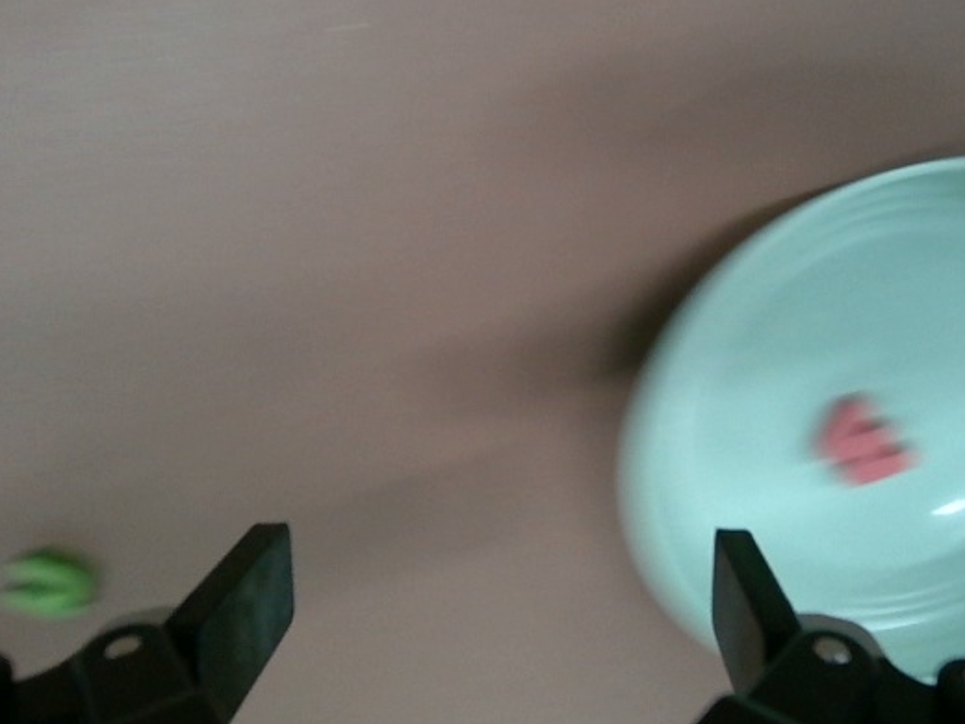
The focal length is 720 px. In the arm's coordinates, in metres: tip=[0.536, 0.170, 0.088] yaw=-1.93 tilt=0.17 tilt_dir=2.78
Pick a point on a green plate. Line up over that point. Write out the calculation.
Green plate: pixel (737, 394)
Spot straight below the gripper: (521, 378)
Error right in the image ≈ 0.074 m
Error up in the image ≈ -0.004 m
Image right, in the arm's axes = (cos(yaw), sin(yaw)) = (cos(-1.93), sin(-1.93)) = (-0.352, -0.936)
Image up, in the arm's axes = (-sin(yaw), cos(yaw)) = (0.936, -0.352)
Move = error right × image right + error up × image up = 0.074 × (-0.352, -0.936) + (-0.004) × (0.936, -0.352) = (-0.030, -0.068) m
New position = tip + move = (0.536, 0.170) + (-0.030, -0.068) = (0.506, 0.102) m
Distance to move = √((-0.030)² + (-0.068)²) = 0.074 m
Lined up before moving (within 0.02 m)? 0.074 ≥ 0.02, so no
